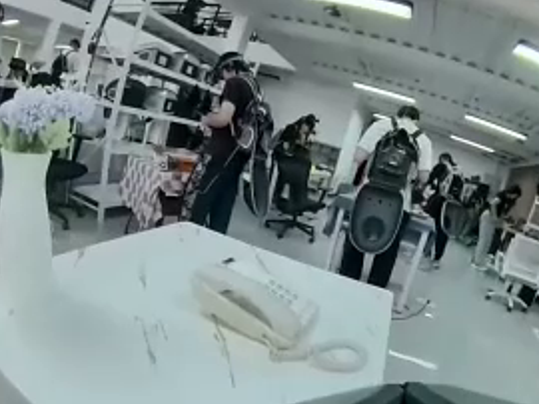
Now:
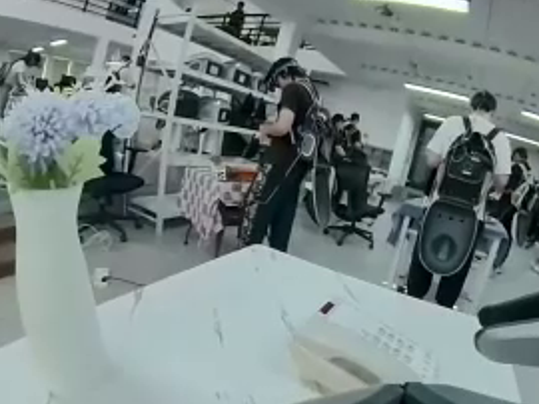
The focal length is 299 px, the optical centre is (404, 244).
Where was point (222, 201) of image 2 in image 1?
[162, 190]
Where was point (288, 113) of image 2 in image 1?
[229, 105]
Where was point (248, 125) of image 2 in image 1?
[193, 116]
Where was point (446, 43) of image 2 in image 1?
[393, 45]
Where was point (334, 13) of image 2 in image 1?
[286, 9]
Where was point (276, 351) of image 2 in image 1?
[187, 294]
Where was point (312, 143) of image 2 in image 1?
[251, 135]
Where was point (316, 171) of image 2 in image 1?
[254, 162]
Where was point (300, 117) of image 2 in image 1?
[240, 110]
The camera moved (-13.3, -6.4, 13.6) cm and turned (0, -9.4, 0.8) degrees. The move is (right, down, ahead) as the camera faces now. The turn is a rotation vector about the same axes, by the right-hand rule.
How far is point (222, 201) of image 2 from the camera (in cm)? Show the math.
Match in image 1: (162, 190)
Lens distortion: too large to triangulate
Estimated depth ~ 184.4 cm
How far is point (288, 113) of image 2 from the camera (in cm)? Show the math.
Match in image 1: (229, 105)
Lens distortion: too large to triangulate
Estimated depth ~ 176.4 cm
